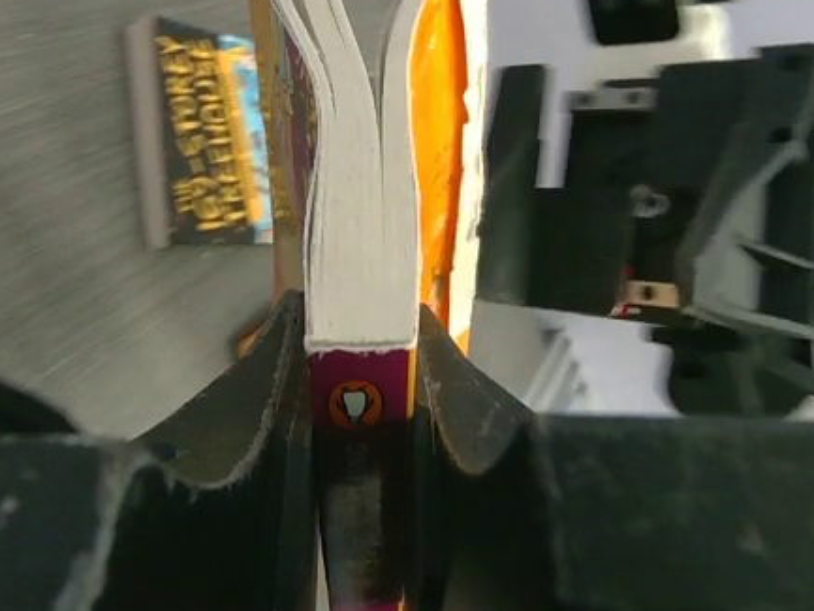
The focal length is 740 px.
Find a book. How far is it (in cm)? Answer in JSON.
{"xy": [192, 78], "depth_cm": 42.3}
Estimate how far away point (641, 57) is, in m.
0.312
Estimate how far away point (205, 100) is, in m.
0.429
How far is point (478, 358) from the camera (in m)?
0.674
